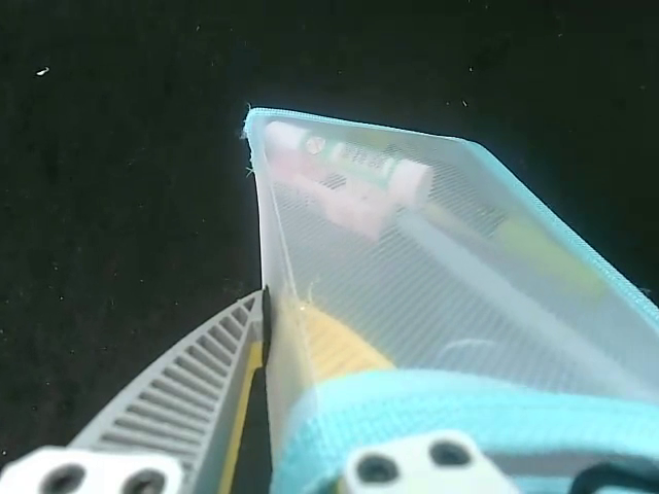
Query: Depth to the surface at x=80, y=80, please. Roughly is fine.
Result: 26 cm
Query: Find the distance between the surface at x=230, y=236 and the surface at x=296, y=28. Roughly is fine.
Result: 12 cm
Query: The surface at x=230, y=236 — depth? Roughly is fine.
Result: 26 cm
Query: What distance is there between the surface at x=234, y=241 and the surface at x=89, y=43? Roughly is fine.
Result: 13 cm
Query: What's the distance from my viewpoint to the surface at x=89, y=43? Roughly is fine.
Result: 26 cm
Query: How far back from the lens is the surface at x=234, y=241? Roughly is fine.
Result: 26 cm
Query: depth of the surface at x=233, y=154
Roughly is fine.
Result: 26 cm
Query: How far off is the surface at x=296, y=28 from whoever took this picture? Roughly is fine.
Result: 26 cm
